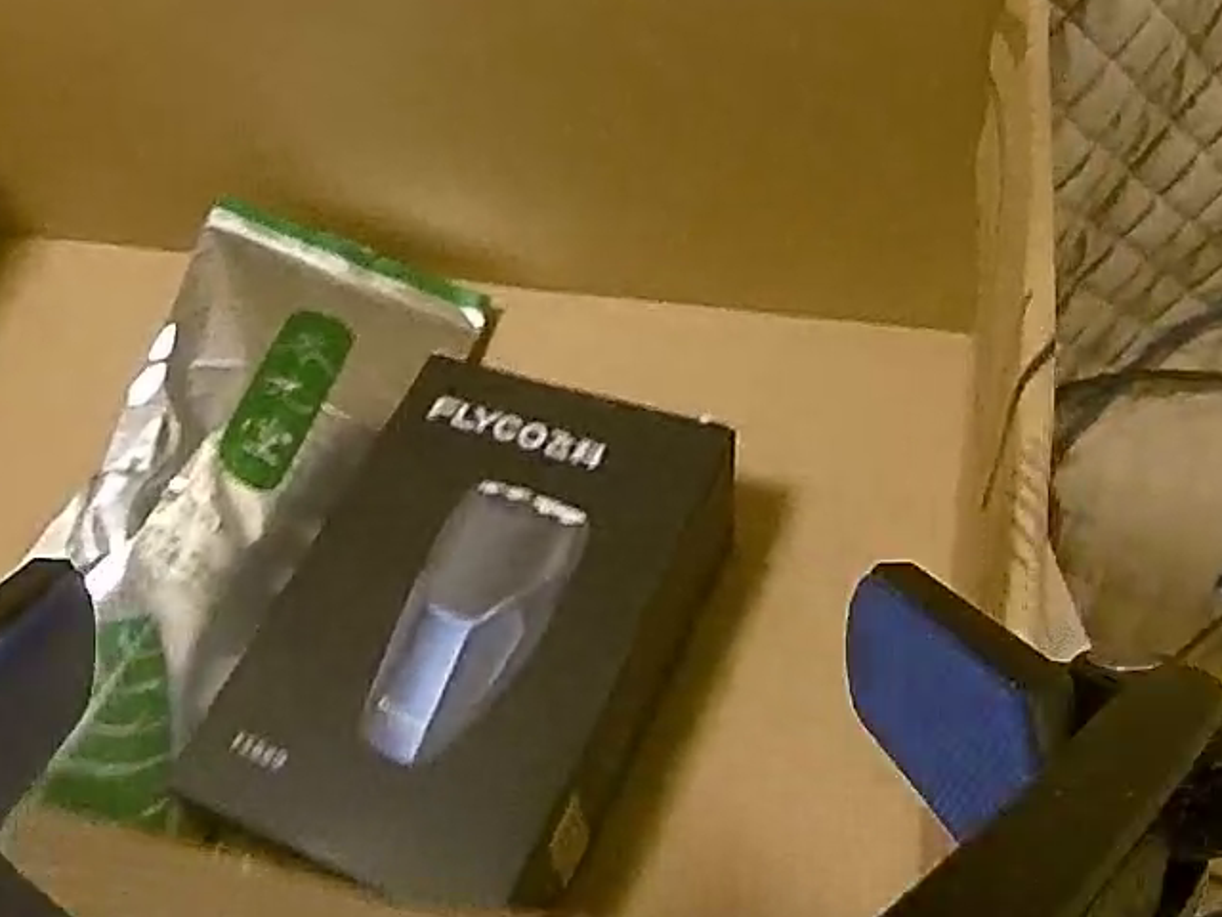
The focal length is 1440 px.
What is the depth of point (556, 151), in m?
0.363
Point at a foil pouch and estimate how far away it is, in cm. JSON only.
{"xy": [249, 451], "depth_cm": 33.7}
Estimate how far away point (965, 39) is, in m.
0.299
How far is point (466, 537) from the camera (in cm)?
30.8
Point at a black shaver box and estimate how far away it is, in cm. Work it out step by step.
Pixel: (478, 623)
Edge pixels: (310, 546), (649, 709)
Span in the image = √((649 - 310)² + (709 - 546)²) = 376 px
Physical span ≈ 8.2 cm
Distance = focal length · physical span / span in the image = 1440 · 8.2 / 376 = 31.4 cm
